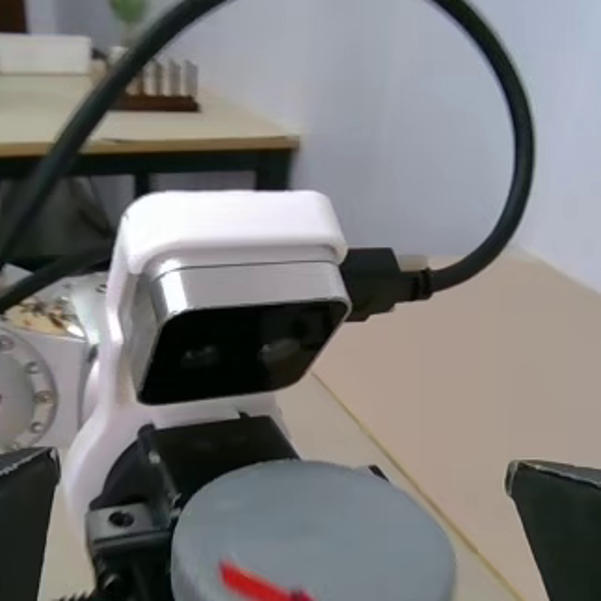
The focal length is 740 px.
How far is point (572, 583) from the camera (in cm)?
8.9
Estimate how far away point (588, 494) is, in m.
0.085
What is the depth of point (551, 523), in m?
0.093
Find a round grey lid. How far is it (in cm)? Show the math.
Position in the image: (307, 570)
Edge pixels: (174, 543), (450, 595)
Size in pixels = sqrt((450 - 174)^2 + (595 - 543)^2) = 281 px
Actual size ≈ 4.4 cm
Distance from the camera = focal length * actual size / size in pixels = 740 * 4.4 / 281 = 11.6 cm
